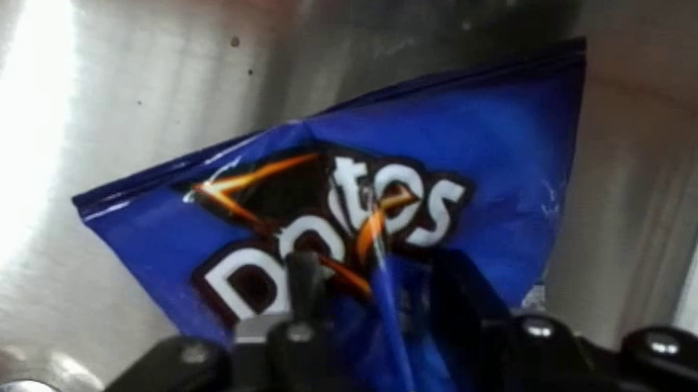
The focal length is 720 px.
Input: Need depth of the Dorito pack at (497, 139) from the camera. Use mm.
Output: 174 millimeters
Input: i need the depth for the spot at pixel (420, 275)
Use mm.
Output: 169 millimeters
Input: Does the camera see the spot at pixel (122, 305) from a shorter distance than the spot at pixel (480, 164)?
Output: no
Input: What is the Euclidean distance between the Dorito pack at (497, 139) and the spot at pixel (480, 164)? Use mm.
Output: 7 millimeters
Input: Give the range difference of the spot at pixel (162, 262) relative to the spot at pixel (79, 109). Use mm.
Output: -44 millimeters
